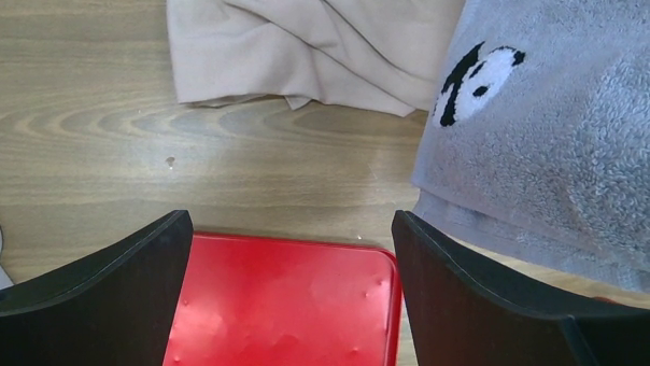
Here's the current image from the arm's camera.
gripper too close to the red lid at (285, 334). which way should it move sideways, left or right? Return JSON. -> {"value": "right"}
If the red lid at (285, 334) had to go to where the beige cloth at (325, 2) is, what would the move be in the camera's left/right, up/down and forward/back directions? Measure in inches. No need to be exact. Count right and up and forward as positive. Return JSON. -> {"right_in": 1, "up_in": 10, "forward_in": -1}
